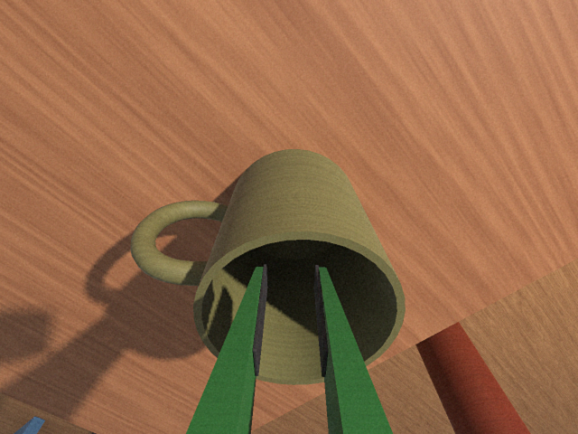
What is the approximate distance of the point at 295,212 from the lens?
107 mm

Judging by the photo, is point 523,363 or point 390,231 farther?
point 523,363

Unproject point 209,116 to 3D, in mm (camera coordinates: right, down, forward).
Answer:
(-44, -56, 166)

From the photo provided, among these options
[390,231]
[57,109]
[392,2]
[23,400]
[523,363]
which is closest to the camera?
[392,2]

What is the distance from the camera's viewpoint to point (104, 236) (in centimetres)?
20.3

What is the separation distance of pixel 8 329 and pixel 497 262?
1.254 feet

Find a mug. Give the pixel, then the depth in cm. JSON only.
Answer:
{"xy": [276, 213], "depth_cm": 10.7}

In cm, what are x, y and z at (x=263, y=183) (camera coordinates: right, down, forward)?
(-1.2, -1.6, 13.8)

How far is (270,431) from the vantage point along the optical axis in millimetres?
1569

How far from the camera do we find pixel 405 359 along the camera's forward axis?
130.1cm

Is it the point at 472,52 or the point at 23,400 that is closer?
the point at 472,52

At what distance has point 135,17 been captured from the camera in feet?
0.473

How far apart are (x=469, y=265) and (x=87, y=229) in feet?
0.872

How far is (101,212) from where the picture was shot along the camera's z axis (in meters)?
0.194

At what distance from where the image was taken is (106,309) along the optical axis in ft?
0.771

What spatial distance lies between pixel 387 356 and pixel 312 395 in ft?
0.282

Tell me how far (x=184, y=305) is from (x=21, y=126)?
15.2 centimetres

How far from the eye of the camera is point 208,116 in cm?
16.6
